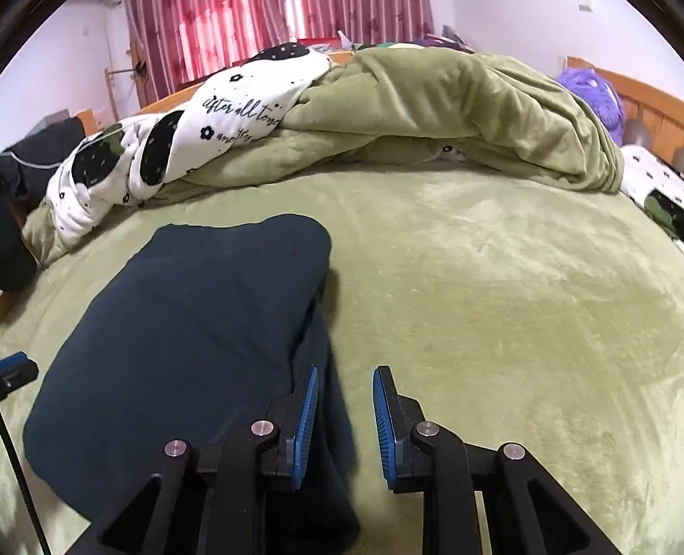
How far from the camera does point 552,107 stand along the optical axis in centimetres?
37.3

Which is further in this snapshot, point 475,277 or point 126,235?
point 126,235

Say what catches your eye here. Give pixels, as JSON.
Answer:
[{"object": "purple plush toy", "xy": [592, 96]}]

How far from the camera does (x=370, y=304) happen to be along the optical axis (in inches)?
9.69

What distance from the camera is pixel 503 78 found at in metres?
0.360

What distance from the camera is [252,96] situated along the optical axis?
0.418 meters

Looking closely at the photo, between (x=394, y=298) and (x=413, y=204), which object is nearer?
(x=394, y=298)

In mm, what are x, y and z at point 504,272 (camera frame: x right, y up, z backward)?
(165, 8, -260)

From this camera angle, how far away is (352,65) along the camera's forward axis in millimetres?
480

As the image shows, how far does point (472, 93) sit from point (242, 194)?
0.427m

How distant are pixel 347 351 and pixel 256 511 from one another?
0.171 m

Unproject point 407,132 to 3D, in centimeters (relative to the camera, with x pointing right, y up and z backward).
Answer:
(10.7, 24.3, -42.6)

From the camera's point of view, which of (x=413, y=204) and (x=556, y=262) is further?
(x=413, y=204)

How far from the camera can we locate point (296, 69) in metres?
0.445

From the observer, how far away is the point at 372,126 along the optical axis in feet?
1.393

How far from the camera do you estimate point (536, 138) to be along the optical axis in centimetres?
39.4

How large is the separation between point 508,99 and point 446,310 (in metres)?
0.391

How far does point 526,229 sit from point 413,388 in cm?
27.1
